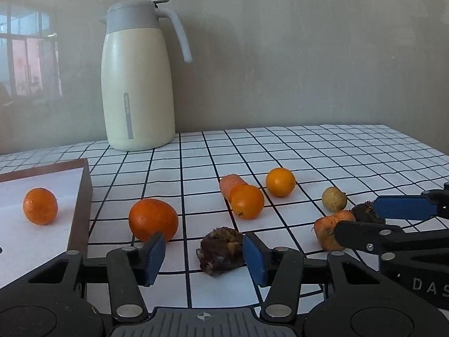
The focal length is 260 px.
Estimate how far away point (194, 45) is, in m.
0.490
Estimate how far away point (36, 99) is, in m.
0.488
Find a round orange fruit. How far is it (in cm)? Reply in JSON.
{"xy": [39, 201], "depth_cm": 22.1}
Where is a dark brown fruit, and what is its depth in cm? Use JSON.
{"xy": [220, 252], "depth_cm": 18.0}
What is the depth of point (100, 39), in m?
0.460
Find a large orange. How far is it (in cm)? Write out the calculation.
Pixel: (150, 215)
Endpoints: (128, 219), (178, 220)
Size in pixels = sqrt((178 - 128)^2 + (220 - 219)^2) = 50 px
Actual size ≈ 4.2 cm
Distance = focal length * actual size / size in pixels = 260 * 4.2 / 50 = 21.8 cm
